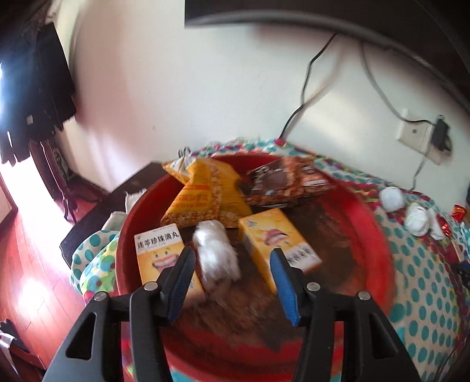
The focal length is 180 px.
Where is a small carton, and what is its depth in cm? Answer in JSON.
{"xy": [265, 231], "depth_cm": 18.7}
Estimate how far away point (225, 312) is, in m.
0.148
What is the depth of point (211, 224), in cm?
18.5
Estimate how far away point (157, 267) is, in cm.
14.8
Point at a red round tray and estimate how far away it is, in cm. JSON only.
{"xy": [359, 223], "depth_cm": 21.8}
